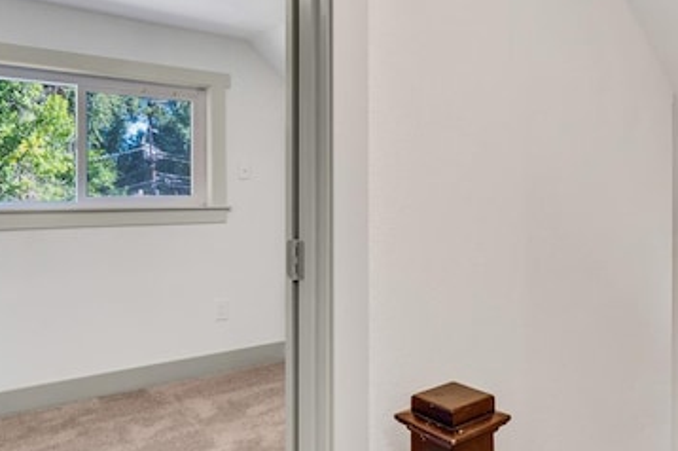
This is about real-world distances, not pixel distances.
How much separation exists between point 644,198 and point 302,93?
140cm

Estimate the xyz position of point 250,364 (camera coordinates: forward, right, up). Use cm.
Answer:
(422, -59, -97)

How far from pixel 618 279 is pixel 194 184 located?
115 inches

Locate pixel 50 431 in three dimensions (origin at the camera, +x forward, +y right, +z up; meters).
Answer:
(3.23, -1.46, -1.05)

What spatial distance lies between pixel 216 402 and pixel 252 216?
1.28 m

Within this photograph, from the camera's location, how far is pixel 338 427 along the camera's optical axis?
1197 millimetres

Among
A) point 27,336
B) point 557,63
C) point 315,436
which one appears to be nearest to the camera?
point 315,436

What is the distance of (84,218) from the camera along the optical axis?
3.63m

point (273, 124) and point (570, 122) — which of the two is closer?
point (570, 122)

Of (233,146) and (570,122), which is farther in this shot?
(233,146)

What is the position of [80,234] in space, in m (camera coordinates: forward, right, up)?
(3.63, -1.48, -0.05)

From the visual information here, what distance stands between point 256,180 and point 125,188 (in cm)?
83

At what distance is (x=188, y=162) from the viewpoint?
406 cm

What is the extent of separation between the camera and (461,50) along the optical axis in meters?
1.41

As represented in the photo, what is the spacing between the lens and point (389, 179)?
1.28 meters

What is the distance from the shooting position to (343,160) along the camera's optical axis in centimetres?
119

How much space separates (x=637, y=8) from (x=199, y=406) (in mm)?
2994

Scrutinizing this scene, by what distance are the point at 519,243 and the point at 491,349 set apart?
298 mm

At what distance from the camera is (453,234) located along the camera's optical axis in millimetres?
1409

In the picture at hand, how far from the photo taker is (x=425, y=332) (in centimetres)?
136

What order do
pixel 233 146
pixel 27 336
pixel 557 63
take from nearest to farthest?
pixel 557 63, pixel 27 336, pixel 233 146

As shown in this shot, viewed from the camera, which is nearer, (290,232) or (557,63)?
(290,232)

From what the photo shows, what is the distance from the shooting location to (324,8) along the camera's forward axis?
1175 millimetres
